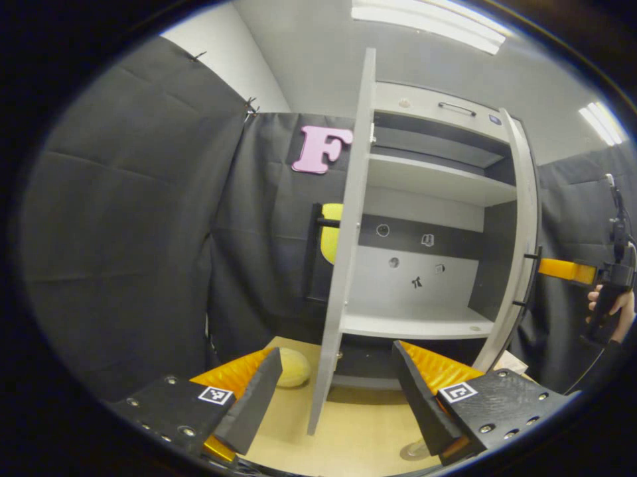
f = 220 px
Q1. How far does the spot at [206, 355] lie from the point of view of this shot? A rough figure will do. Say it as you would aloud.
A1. eighty-one centimetres

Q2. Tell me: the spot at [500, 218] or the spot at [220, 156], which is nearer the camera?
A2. the spot at [500, 218]

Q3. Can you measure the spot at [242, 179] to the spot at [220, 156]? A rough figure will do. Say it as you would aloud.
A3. nineteen centimetres

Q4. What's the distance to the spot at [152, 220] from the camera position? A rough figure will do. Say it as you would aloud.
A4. fifty-nine centimetres

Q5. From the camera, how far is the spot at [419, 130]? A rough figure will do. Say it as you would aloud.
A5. fifty centimetres

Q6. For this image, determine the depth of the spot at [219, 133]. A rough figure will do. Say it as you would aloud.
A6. eighty-six centimetres

